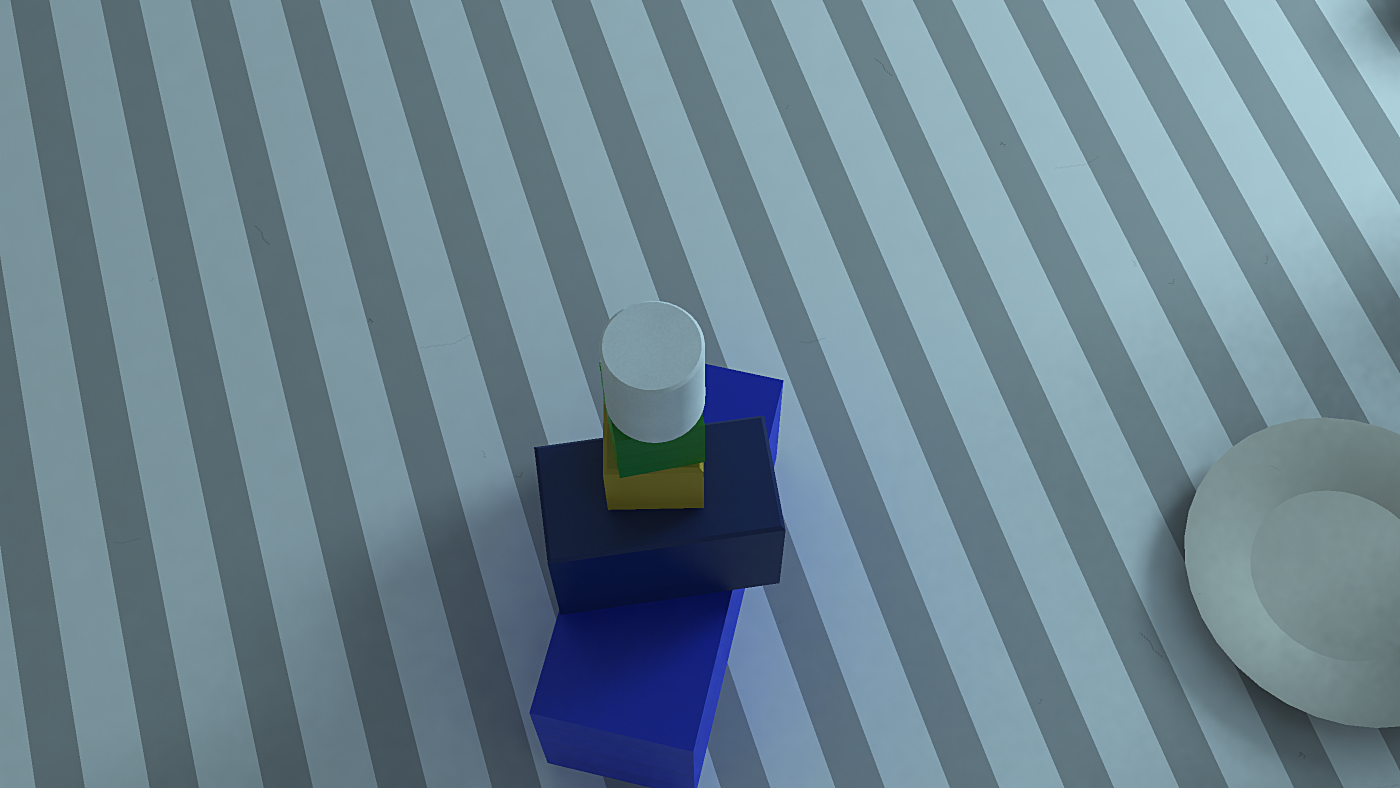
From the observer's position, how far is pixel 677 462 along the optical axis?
1.832ft

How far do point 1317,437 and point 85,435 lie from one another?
561 millimetres

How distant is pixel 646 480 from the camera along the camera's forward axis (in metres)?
0.57

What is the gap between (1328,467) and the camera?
0.74 metres

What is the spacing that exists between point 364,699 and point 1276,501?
0.41 m

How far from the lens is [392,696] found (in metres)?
0.70

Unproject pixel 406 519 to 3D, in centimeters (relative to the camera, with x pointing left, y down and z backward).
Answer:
(13.2, 5.6, -73.9)

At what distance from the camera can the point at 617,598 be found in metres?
0.63

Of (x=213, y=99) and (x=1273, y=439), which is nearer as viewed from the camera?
(x=1273, y=439)

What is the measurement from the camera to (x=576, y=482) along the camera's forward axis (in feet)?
1.96

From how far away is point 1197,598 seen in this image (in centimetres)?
70.6

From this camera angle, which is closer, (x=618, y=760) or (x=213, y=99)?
(x=618, y=760)

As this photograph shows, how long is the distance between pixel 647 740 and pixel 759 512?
99 millimetres

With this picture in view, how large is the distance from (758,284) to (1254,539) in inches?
10.03

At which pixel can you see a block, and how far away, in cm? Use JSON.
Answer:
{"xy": [662, 540], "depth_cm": 58.7}

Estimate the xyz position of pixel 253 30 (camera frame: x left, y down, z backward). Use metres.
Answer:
(0.233, -0.190, -0.861)

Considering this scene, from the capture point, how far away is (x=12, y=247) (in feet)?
2.63

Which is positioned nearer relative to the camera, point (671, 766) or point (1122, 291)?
point (671, 766)
